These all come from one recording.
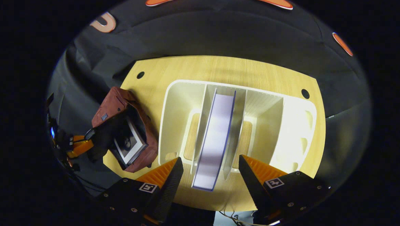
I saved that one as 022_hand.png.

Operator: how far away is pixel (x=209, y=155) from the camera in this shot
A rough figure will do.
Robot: Around 12 cm
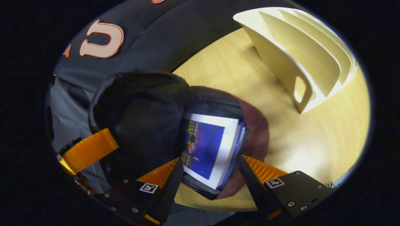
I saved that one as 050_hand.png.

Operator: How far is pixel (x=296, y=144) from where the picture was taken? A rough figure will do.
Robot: Around 17 cm
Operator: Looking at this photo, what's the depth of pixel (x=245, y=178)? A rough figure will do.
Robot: Around 11 cm
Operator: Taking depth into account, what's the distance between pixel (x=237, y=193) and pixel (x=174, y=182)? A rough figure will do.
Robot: Around 26 cm
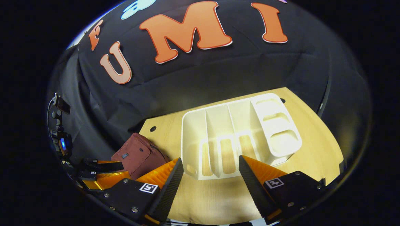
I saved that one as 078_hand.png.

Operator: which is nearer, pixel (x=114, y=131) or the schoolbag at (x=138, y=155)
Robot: The schoolbag at (x=138, y=155)
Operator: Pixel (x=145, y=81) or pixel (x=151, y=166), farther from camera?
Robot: Pixel (x=145, y=81)
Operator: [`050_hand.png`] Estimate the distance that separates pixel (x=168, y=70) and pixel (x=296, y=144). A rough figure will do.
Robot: Around 68 cm
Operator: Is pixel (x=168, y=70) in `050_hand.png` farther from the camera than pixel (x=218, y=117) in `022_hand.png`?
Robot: Yes
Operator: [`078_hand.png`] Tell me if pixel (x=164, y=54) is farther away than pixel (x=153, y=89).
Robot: No
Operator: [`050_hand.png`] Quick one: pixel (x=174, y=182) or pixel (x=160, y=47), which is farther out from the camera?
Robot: Pixel (x=160, y=47)
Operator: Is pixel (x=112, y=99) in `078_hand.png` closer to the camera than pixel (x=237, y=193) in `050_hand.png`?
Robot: No
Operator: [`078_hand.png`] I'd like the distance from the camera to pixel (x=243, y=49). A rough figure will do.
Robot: Around 38 cm
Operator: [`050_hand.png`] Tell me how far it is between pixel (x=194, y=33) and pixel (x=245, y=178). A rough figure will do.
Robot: Around 56 cm
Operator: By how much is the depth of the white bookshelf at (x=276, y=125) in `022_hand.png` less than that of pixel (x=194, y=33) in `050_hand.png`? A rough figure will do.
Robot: 18 cm
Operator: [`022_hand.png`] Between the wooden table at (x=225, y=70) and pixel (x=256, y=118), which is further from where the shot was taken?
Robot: The wooden table at (x=225, y=70)
